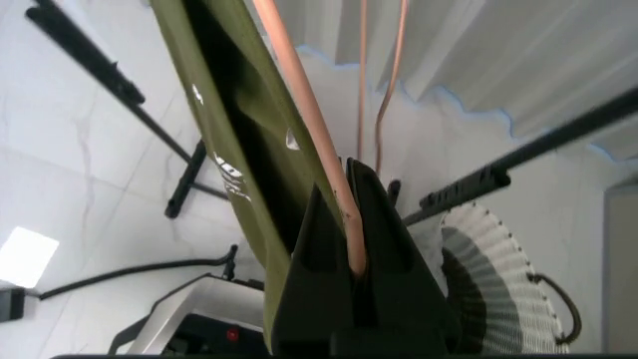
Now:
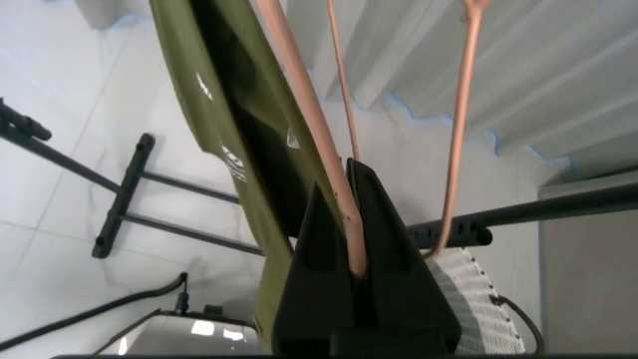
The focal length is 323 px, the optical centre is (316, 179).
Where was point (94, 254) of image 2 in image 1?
[166, 213]
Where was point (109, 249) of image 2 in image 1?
[178, 211]
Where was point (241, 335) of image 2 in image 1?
hidden
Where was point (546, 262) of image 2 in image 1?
[610, 270]
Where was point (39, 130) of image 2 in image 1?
[137, 94]
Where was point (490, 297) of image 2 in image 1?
[528, 275]
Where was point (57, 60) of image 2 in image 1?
[151, 54]
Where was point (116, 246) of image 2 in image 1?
[183, 210]
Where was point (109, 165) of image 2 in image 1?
[183, 141]
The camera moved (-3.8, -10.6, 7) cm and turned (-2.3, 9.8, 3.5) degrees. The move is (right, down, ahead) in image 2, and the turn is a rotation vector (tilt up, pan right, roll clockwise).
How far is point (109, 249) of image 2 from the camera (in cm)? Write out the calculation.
In image 1: (178, 211)
Lens distortion: small
Without the rotation = (178, 211) rotated by (2.3, -9.8, -3.5) degrees = (110, 211)
Shift in y = 211 - 249 = -38 px
Pixels from centre = 211 - 179 = 32 px
Depth = (focal length * move down - pixels from centre * move ahead) / shift = (323 * (-10.6) - 32 * 7) / (-38) = (-3423.8 - 224) / (-38) = -3647.8 / (-38) = 96.0 cm
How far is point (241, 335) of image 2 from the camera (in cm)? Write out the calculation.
In image 1: hidden, so can't triangulate
Depth: about 78.4 cm
